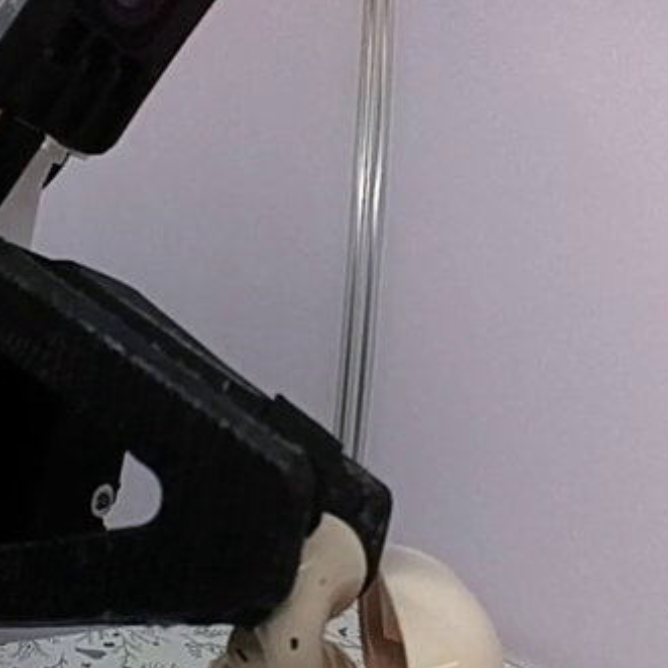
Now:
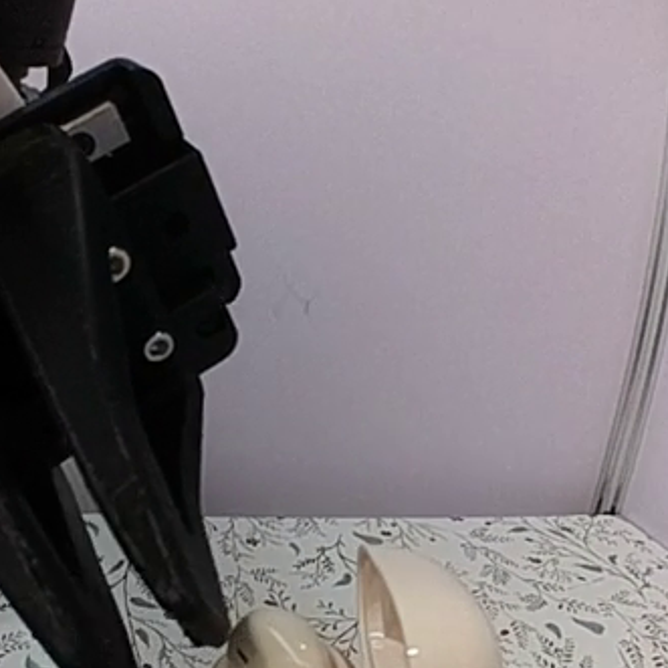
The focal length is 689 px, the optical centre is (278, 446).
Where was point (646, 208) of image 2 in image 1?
[334, 289]
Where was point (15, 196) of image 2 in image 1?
moved
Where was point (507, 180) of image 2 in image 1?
[190, 280]
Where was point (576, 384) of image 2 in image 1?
hidden
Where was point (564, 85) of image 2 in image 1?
[243, 181]
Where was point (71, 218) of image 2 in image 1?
moved
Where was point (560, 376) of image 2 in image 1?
hidden
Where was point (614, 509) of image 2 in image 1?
hidden
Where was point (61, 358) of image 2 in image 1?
moved
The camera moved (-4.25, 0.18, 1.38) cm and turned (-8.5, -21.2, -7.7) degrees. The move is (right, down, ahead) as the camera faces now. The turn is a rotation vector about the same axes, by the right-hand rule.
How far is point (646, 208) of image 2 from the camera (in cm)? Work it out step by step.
In image 1: (334, 289)
Lens distortion: too large to triangulate
Depth ≈ 72.3 cm
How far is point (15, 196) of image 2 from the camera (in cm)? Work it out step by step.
In image 1: it moved, so can't triangulate
Depth ≈ 9.6 cm
